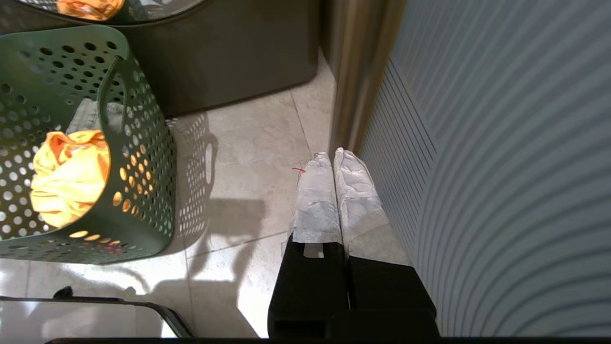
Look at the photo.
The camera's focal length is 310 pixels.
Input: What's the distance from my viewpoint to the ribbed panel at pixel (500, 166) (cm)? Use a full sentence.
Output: The distance between the lens and the ribbed panel at pixel (500, 166) is 21.0 cm.
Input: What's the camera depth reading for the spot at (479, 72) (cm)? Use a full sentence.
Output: The distance from the camera to the spot at (479, 72) comes out to 20.9 cm.
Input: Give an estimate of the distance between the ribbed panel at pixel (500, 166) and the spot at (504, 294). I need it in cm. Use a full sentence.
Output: The direct distance between the ribbed panel at pixel (500, 166) and the spot at (504, 294) works out to 10.3 cm.
